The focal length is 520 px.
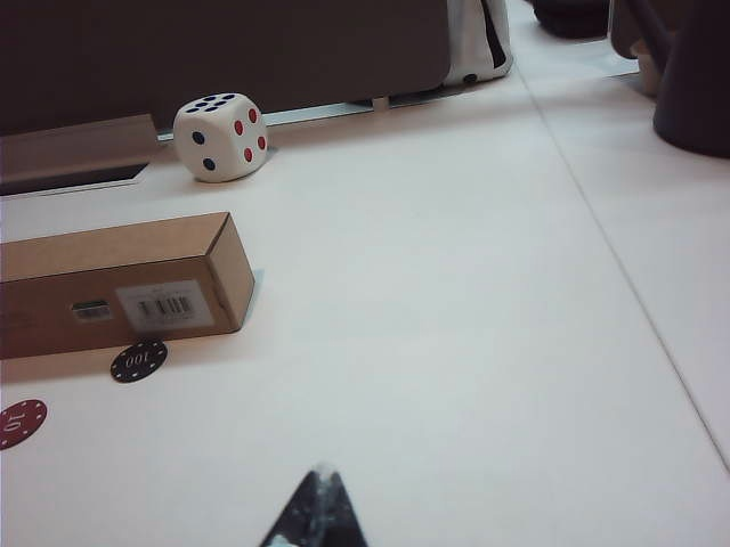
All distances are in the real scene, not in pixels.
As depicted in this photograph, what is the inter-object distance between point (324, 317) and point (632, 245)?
0.769 feet

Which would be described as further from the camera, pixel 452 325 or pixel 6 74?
pixel 6 74

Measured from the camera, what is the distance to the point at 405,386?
31.0cm

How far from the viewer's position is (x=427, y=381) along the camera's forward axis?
0.311 meters

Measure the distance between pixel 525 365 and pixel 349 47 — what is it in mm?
523

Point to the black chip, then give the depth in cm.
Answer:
[140, 360], 36.7 cm

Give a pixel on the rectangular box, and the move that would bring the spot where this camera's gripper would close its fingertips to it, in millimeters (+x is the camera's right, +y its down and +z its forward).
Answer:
(115, 286), offset (-167, -27, 262)

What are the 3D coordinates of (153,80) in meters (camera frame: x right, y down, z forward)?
(-0.303, -0.266, 0.724)

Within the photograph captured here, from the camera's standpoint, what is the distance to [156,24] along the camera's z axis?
67.9 cm

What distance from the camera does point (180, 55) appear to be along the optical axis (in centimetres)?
70.1

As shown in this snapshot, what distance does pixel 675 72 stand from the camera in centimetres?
47.8

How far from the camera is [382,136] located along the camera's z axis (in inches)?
26.00

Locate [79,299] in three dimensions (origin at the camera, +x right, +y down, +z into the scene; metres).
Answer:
(-0.204, 0.019, 0.365)

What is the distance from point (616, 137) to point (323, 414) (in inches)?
17.09

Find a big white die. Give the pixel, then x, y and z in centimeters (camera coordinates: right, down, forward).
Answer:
(222,137), at (-16.7, -15.1, 58.4)

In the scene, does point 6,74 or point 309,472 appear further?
point 6,74

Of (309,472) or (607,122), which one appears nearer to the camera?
(309,472)

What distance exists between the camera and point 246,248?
0.480 meters

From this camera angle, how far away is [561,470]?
0.823 feet

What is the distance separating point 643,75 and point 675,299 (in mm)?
389

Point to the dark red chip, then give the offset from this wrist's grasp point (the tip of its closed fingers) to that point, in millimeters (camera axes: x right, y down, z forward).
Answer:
(21, 423), offset (-218, 61, 240)
